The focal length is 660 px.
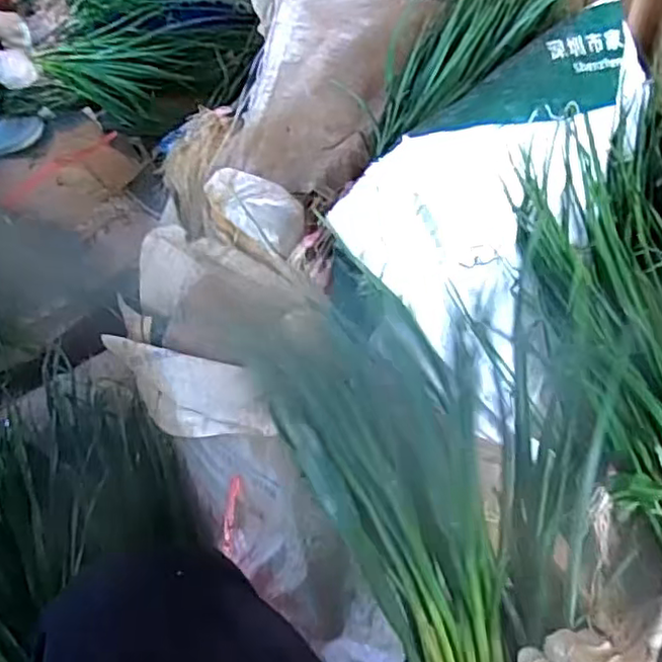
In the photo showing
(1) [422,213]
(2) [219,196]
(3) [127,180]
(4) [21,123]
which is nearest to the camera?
(1) [422,213]

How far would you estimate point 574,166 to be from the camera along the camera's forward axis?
62.3 centimetres

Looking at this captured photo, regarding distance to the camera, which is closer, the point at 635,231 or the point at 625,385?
the point at 625,385

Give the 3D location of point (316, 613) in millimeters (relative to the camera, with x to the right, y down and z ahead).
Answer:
(-13, 255, 590)

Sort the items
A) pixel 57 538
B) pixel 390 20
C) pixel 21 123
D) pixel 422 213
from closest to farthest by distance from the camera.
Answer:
pixel 422 213 < pixel 57 538 < pixel 390 20 < pixel 21 123

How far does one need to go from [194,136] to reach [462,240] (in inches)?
23.00

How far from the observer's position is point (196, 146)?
1007mm

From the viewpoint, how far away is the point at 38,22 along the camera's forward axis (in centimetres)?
152.7

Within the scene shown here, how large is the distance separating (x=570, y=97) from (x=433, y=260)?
0.715ft

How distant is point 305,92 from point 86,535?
59.5 cm

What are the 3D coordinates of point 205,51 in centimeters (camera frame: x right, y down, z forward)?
(-28.4, -63.7, 149.0)

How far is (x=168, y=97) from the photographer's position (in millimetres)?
1408

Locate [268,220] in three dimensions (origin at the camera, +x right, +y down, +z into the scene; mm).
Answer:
(-69, -122, 724)

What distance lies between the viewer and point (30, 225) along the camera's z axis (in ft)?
3.575

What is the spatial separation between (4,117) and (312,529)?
1.200 metres

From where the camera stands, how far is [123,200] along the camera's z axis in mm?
1151

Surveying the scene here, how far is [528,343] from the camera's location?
1.945 feet

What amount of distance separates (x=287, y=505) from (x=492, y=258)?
29.7 cm

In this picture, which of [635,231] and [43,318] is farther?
[43,318]

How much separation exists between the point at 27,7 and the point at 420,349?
1515mm

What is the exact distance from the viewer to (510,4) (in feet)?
2.373

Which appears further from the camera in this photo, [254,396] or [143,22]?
[143,22]

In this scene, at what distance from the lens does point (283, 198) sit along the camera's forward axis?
74.0cm
